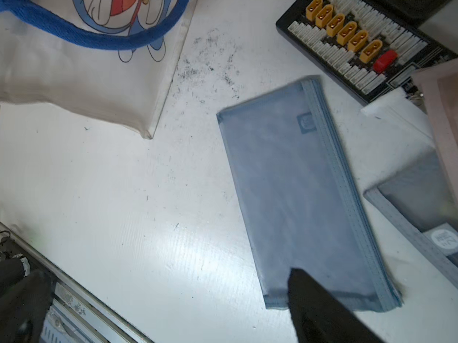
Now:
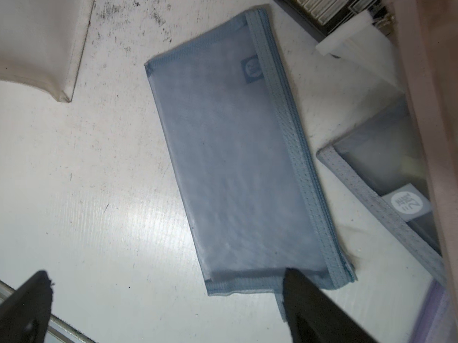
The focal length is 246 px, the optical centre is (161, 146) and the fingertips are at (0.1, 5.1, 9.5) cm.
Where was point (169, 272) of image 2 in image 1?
[230, 286]
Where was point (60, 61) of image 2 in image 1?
[148, 108]
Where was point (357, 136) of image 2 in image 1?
[399, 181]
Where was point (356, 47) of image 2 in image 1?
[394, 113]
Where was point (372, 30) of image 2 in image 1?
[406, 102]
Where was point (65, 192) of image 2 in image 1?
[141, 211]
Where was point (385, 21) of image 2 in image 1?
[416, 96]
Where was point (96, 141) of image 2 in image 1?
[171, 171]
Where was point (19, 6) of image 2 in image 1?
[128, 71]
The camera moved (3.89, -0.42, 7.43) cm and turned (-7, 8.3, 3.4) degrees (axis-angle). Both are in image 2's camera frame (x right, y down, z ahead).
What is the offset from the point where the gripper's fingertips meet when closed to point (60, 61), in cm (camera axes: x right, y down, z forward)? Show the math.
Same point in image 1: (148, 108)
Lens distortion: small
Corrected for the turn = (148, 108) rotated by (7, -8.3, -3.4) degrees = (108, 77)
Parallax in x = 108 − 60 = 48 px
Pixels from centre = 108 − 161 = -53 px
Depth = (focal length × move right − pixels from centre × move ahead) / parallax = (246 × 3.89 − (-53) × 7.43) / 48 = (956.94 − (-393.79)) / 48 = 1350.73 / 48 = 28.1 cm
Right of the camera ≈ -11.6 cm
Down from the camera ≈ -9.0 cm
Offset = (right, down, depth) − fingertips = (-11.6, -9.0, 28.1) − (0.1, 5.1, 9.5) = (-11.7, -14.1, 18.6) cm
Would the fingertips close on that exact spot? no
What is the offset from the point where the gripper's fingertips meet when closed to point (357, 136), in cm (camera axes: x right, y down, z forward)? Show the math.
Same point in image 1: (399, 181)
Lens distortion: small
Corrected for the turn = (399, 181) rotated by (7, -8.3, -3.4) degrees = (338, 137)
Parallax in x = 338 − 357 = -19 px
Pixels from centre = 338 − 161 = 177 px
Depth = (focal length × move right − pixels from centre × move ahead) / parallax = (246 × 3.89 − 177 × 7.43) / (-19) = (956.94 − 1315.11) / (-19) = -358.17 / (-19) = 18.9 cm
Right of the camera ≈ 15.0 cm
Down from the camera ≈ -0.6 cm
Offset = (right, down, depth) − fingertips = (15.0, -0.6, 18.9) − (0.1, 5.1, 9.5) = (14.9, -5.7, 9.4) cm
Would the fingertips close on that exact spot? no
